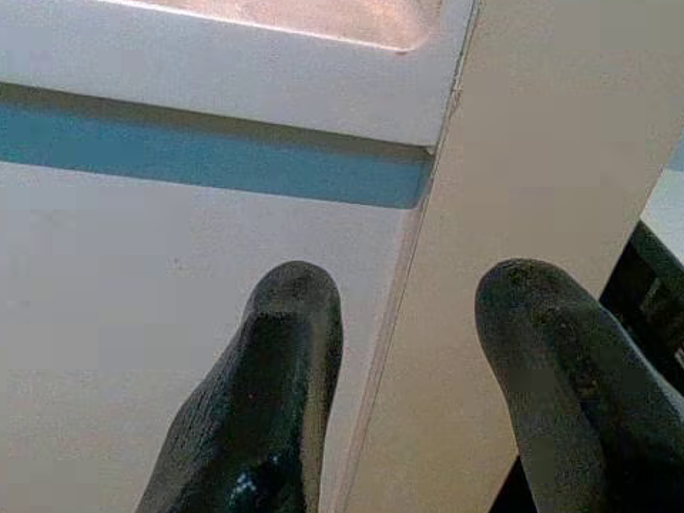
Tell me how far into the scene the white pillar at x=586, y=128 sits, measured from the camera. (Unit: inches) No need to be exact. Around 9 in.
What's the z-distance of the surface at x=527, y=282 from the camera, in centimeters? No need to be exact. 9 cm or so.
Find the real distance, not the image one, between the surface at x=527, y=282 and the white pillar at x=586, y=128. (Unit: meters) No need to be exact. 0.16 m
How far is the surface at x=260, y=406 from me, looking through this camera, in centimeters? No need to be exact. About 6 cm from the camera.
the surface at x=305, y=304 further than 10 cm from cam No.
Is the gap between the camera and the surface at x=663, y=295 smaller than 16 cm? No.
